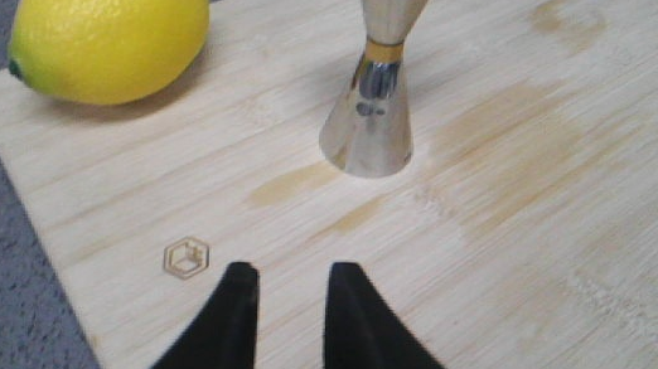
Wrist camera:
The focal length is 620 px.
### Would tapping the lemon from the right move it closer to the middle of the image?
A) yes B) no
B)

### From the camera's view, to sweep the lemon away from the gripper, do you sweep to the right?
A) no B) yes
A)

